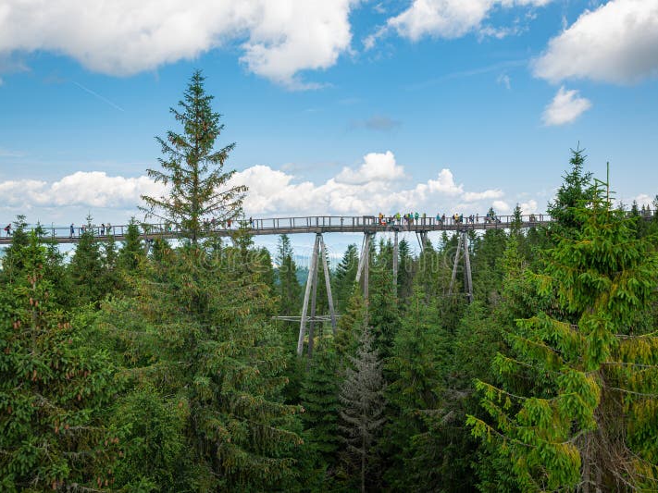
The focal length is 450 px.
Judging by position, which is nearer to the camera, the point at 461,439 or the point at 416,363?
the point at 461,439

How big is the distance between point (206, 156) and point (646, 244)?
10295 mm

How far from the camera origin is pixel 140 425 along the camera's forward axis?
9855mm

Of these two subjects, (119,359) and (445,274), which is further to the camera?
(445,274)

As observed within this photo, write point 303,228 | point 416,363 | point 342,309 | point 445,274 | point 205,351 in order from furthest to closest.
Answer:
point 342,309 > point 445,274 > point 303,228 > point 416,363 > point 205,351

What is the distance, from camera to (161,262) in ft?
41.3

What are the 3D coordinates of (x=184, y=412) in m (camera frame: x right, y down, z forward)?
(-3.31, 3.83, 10.52)

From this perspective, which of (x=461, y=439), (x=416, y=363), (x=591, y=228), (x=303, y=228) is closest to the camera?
(x=591, y=228)

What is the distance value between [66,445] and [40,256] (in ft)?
10.3

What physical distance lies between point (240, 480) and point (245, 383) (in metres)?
2.81

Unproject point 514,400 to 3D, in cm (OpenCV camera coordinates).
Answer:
(465, 388, 1132)

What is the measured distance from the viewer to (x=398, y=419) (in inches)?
732

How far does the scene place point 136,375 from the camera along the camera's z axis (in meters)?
11.4

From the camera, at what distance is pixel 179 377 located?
471 inches

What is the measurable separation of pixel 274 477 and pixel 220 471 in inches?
60.8

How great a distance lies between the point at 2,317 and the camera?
6.86m

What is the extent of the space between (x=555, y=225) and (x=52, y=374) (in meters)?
10.6

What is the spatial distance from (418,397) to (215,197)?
11.0 m

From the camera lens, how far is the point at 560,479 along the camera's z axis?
663 cm

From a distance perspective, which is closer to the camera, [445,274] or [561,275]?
[561,275]

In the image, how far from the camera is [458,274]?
45199 millimetres

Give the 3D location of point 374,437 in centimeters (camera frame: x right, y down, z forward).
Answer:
(195, 818, 1946)

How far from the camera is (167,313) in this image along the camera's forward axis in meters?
12.1
